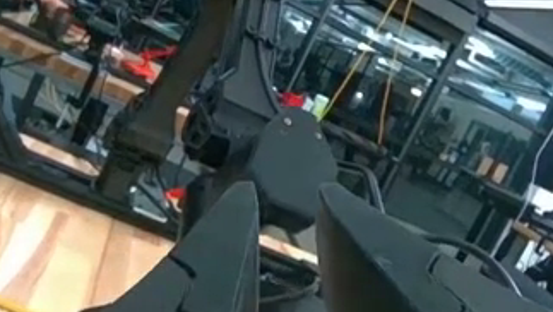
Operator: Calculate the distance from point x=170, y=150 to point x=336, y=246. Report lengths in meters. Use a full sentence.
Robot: A string stretched from point x=170, y=150 to point x=336, y=246 would measure 0.696 m.
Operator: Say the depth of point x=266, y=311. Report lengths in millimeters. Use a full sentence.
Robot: The estimated depth of point x=266, y=311 from the camera is 332 mm.
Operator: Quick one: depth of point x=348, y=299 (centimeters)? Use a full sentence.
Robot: Point x=348, y=299 sits 9.0 cm from the camera.
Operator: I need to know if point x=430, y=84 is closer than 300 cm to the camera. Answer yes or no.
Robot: No
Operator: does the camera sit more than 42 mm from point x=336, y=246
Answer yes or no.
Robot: Yes
